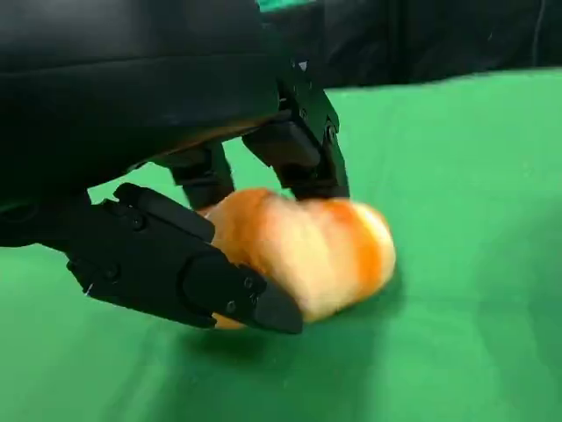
Which lies at the greater depth: the surface at 428,272 or the surface at 500,145?
Answer:
The farther one is the surface at 500,145.
I'm wondering how far the surface at 500,145 is from the surface at 492,269.
Answer:
They're about 133 millimeters apart.
Does the surface at 270,392 lie farther from the camera than the surface at 492,269?
Answer:
No.
How far back from the lens is the surface at 345,220?
Answer:
About 139 millimeters.
Guess how far the surface at 456,305 is from the lens.
Answer:
I'd say 144 millimeters.
